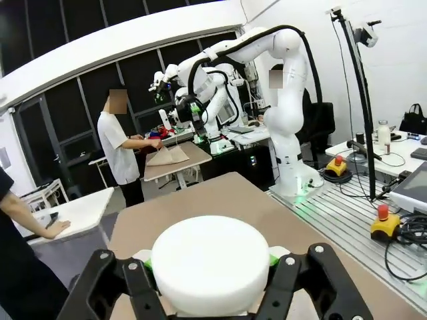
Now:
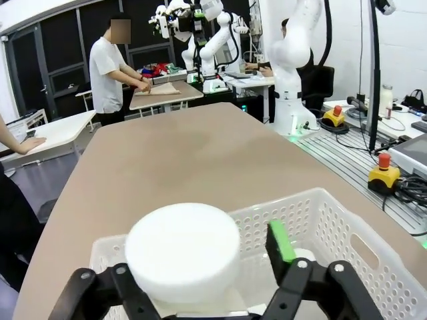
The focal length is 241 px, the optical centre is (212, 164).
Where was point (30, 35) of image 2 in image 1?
[36, 105]
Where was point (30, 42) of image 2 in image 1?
[37, 113]
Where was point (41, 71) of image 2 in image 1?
[51, 140]
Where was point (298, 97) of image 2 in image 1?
[299, 158]
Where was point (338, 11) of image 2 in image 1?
[326, 44]
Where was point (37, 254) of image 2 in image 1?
out of view
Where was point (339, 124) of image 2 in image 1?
[341, 173]
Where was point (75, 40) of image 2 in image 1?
[80, 108]
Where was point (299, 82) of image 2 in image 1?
[298, 144]
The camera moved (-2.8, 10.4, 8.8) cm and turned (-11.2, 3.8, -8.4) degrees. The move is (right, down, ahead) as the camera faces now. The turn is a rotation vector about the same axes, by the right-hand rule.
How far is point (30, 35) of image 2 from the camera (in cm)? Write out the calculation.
Same point in image 1: (36, 105)
Lens distortion: too large to triangulate
Depth ~ 363.2 cm
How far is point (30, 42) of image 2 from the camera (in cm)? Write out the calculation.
Same point in image 1: (37, 113)
Lens distortion: too large to triangulate
Depth ~ 371.1 cm
